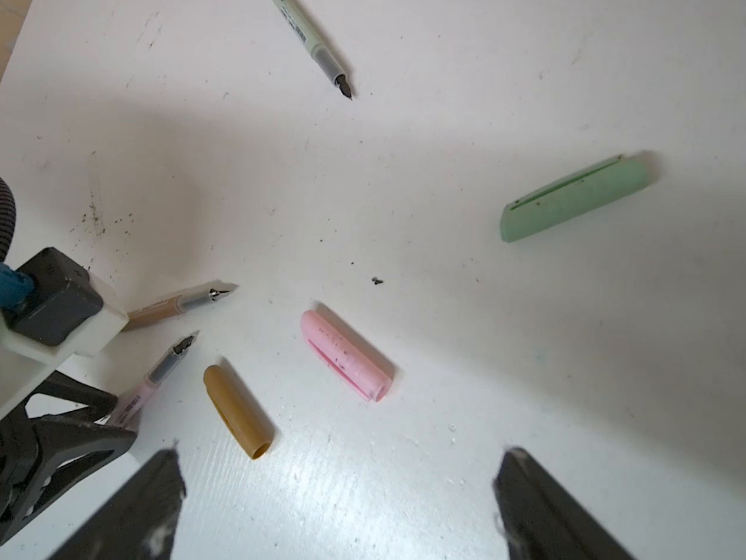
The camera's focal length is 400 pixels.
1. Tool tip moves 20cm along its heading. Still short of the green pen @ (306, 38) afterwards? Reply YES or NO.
YES
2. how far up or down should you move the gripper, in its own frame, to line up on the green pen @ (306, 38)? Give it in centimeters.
The TCP, moving up or down in the gripper's own frame to center on the green pen @ (306, 38), needs to go 8.8cm up.
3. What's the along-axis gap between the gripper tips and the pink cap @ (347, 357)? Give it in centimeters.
The pink cap @ (347, 357) lies ahead of the gripper tips, along the gripper axis, by 9.3cm.
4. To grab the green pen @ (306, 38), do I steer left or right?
The lateral correction needed for the green pen @ (306, 38) is to the left.
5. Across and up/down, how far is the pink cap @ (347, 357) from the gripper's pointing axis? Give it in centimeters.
To line the gripper up with the pink cap @ (347, 357) in its own frame, it should move 0.5cm right and 4.6cm down.
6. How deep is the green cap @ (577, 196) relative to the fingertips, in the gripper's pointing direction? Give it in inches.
In the pointing direction, the distance still to close between the jaws and the green cap @ (577, 196) is 4.0in.
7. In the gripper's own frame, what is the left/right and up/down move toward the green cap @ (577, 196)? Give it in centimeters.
The sideways and vertical offset from the gripper's axis to the green cap @ (577, 196) is 10.3cm right and 3.0cm up.
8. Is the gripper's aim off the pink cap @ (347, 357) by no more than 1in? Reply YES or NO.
NO
